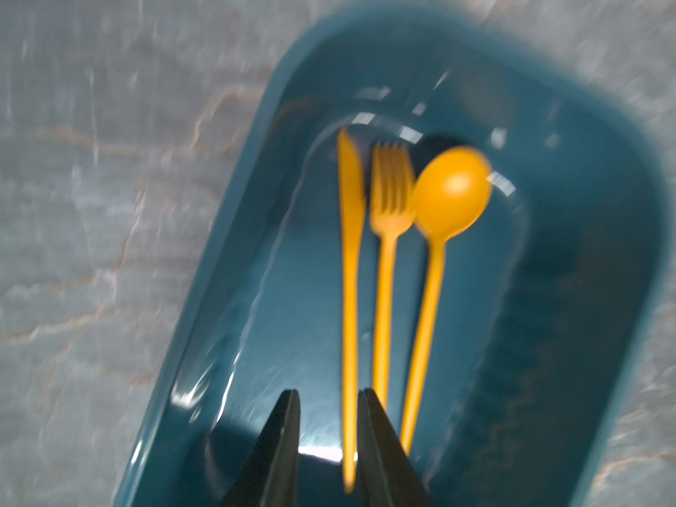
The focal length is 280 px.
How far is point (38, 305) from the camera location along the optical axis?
0.474 ft

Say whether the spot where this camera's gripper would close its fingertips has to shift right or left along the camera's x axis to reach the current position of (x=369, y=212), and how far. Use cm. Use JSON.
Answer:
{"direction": "right", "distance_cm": 2.2}

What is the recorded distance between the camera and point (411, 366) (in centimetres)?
16.9

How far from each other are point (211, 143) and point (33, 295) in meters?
0.12

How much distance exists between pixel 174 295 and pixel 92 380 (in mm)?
61

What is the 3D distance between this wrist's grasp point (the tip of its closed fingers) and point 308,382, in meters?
0.07

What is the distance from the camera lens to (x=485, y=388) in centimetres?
16.2

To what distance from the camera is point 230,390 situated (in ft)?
0.51

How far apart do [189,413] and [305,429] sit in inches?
2.50

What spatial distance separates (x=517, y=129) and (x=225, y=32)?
0.16 metres

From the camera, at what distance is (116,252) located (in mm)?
148

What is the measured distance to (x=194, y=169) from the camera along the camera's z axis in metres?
0.15

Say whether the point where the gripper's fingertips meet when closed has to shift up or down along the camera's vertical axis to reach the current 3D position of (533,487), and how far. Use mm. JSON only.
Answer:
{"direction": "down", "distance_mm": 45}

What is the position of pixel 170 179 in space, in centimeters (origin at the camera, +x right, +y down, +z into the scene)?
(-9.1, -3.8, 14.9)

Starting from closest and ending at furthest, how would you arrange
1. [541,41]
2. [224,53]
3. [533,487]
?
1. [533,487]
2. [224,53]
3. [541,41]

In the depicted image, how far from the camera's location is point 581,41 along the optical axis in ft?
0.57

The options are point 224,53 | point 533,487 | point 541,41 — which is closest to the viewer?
point 533,487

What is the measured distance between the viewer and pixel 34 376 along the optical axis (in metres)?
0.15

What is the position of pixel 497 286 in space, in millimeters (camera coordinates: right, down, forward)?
(92, 18, 169)

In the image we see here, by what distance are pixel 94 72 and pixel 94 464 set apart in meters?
0.20

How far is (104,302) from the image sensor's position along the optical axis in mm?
149

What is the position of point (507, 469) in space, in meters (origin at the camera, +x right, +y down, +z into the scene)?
(0.079, 0.094, 0.138)

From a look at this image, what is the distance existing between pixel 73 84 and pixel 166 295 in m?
0.11

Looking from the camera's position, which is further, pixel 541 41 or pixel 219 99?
pixel 541 41

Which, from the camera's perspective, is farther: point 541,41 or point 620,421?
point 620,421

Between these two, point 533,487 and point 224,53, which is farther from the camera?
point 224,53

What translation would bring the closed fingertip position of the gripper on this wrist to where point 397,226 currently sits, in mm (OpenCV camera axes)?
(35, -61, 52)
